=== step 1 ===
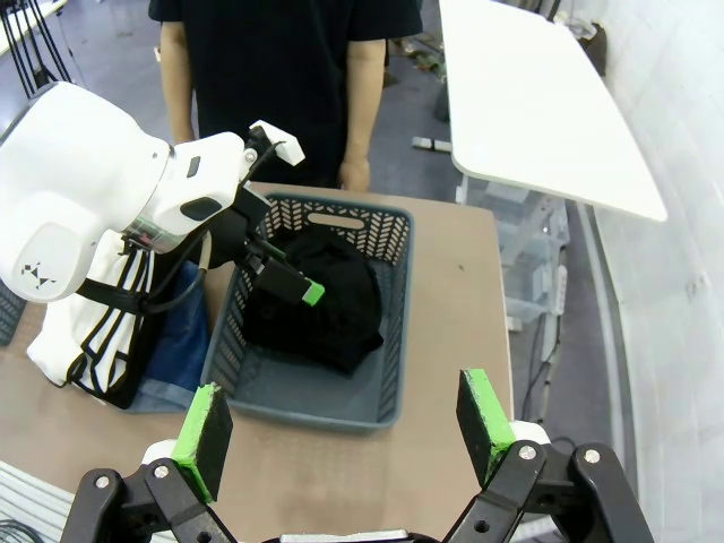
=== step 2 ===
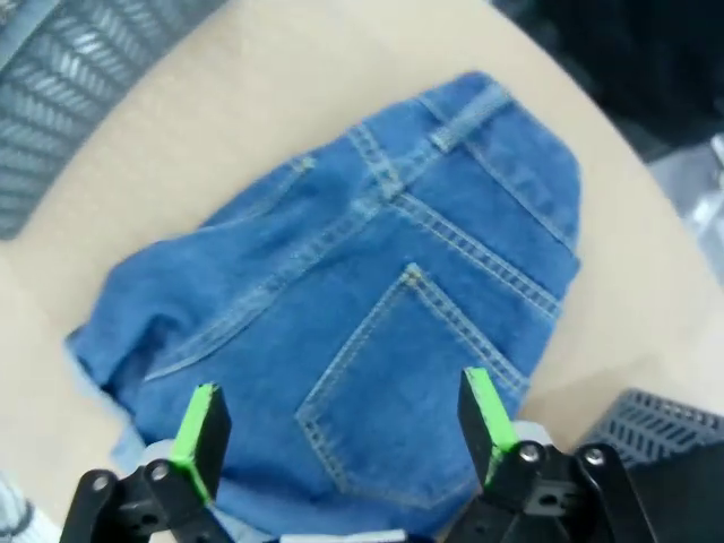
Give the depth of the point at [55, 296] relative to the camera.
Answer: 0.253 m
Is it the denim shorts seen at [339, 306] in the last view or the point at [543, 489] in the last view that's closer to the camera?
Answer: The point at [543, 489] in the last view
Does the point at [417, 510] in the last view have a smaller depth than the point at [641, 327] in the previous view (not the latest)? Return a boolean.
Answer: True
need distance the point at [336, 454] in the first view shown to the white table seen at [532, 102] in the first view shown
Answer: 1.008 m
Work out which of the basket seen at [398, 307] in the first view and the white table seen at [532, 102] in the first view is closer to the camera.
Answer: The basket
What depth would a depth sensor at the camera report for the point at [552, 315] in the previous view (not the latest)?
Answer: 1.595 m
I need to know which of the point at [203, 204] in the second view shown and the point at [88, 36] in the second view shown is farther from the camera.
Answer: The point at [203, 204] in the second view shown
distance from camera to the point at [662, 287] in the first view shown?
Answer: 1.359 m
